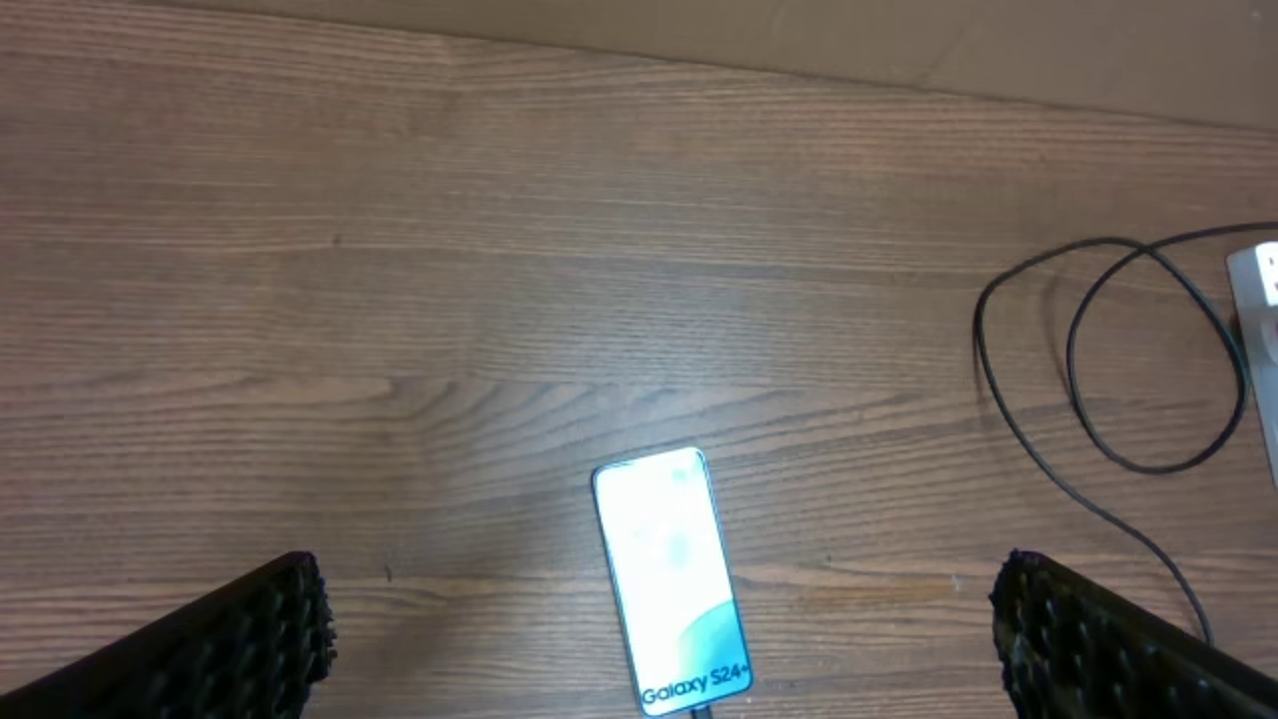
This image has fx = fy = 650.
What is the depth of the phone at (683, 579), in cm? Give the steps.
Physical size ≈ 7.6 cm
Opposite edges: (615, 594), (728, 570)
Size in the image = sqrt((728 - 615)^2 + (594 - 570)^2) = 116 px
Depth = focal length * physical size / size in the image = 650 * 7.6 / 116 = 42.6 cm
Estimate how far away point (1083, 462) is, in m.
0.500
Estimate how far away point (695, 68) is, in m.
0.505
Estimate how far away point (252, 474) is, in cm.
39.3
